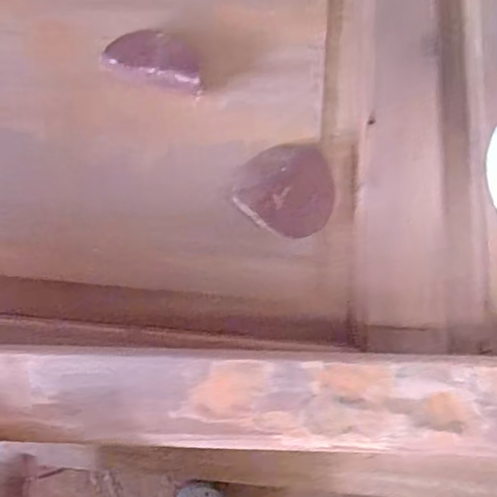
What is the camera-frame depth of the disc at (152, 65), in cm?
46.1
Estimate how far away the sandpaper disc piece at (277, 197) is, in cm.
42.8
